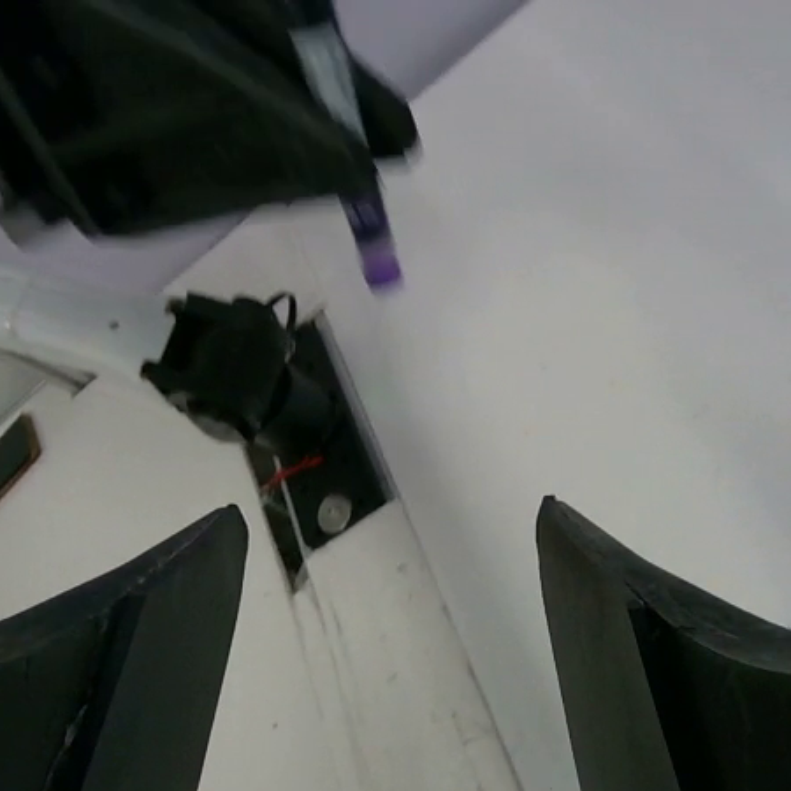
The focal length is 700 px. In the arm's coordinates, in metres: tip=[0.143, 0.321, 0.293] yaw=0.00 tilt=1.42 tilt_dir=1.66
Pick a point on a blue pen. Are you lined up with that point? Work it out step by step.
Blue pen: at (324, 53)
Going straight down, the gripper lands at: (673, 691)
Error right in the picture ≈ 0.020 m (measured parallel to the ground, though from here the point appears left of the landing spot)
Error up in the picture ≈ 0.071 m
Picture right, in the arm's axes = (cos(yaw), sin(yaw)) = (cos(0.00), sin(0.00)) = (1.000, 0.000)
Picture up, in the arm's axes = (-sin(yaw), cos(yaw)) = (0.000, 1.000)
Move = error right × picture right + error up × picture up = 0.020 × (1.000, 0.000) + 0.071 × (0.000, 1.000) = (0.020, 0.071) m
Goal = tip + move = (0.143, 0.321) + (0.020, 0.071) = (0.163, 0.392) m
Distance to move = √(0.020² + 0.071²) = 0.074 m
Lined up (within 0.02 m)? 0.074 ≥ 0.02, so no
